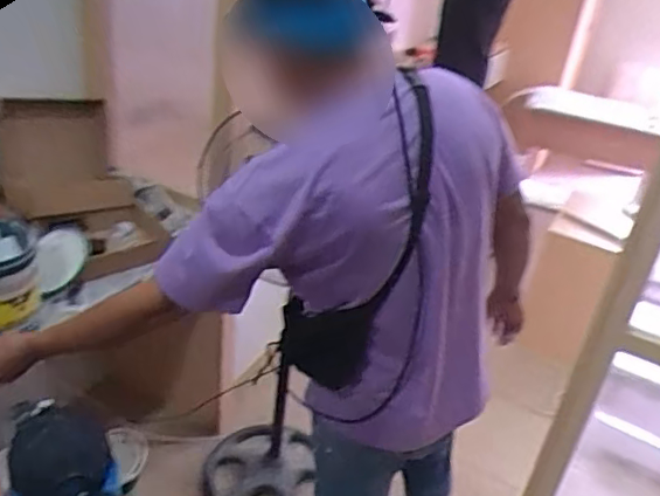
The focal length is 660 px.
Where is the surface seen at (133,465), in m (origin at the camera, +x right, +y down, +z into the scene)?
(-0.540, 0.596, 1.803)

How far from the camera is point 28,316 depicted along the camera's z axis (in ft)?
4.222

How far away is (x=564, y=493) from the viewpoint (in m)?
2.155

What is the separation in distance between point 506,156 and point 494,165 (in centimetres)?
2.5

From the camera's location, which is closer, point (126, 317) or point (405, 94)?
point (405, 94)

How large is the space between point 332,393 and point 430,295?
284 mm

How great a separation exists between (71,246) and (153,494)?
0.943 metres

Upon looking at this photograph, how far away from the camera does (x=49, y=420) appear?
3.738 ft

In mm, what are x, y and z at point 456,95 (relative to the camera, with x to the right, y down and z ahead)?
(204, -246, 1065)

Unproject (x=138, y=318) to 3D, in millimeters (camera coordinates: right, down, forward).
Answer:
(-334, 123, 1142)

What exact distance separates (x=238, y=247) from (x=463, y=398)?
0.517 m

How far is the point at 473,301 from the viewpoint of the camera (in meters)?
1.135

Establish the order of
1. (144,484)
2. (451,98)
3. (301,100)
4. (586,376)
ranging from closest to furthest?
(451,98)
(301,100)
(586,376)
(144,484)

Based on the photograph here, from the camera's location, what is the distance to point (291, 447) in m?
1.849

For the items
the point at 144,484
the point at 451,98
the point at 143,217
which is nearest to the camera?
the point at 451,98

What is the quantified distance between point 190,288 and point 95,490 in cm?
40.5

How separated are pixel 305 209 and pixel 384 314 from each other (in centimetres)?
26.1

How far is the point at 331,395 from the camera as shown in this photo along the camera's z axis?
1.228 m

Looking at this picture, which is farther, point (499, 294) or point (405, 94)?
point (499, 294)

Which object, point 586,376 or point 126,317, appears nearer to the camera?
point 126,317

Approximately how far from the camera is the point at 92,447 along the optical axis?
112.7 centimetres

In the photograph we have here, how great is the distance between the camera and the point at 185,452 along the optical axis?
7.007ft

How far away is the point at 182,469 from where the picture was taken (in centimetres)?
209.1
